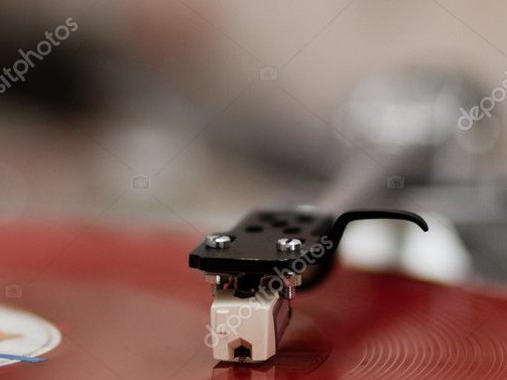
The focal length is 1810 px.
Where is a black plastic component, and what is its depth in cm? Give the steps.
Location: (290, 226)
Endpoints: (188, 261), (416, 214)
Size in the image = sqrt((416 - 188)^2 + (261 - 214)^2) = 233 px
Actual size: about 4.1 cm
Distance = focal length * actual size / size in the image = 1810 * 4.1 / 233 = 31.8 cm
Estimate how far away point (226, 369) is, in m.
0.328
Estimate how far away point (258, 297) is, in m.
0.318
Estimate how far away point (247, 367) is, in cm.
32.8
